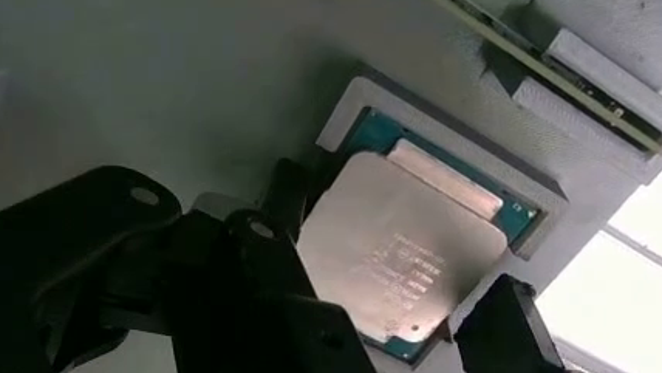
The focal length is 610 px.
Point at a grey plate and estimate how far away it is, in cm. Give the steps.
Location: (395, 253)
Edge pixels: (319, 203), (460, 301)
Size in the image = √((460 − 319)² + (301 − 203)²) = 172 px
Actual size ≈ 4.3 cm
Distance from the camera = focal length × actual size ÷ size in the image = 610 × 4.3 ÷ 172 = 15.2 cm
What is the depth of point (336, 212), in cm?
13.9
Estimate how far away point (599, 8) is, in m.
0.127
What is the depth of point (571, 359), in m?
0.188
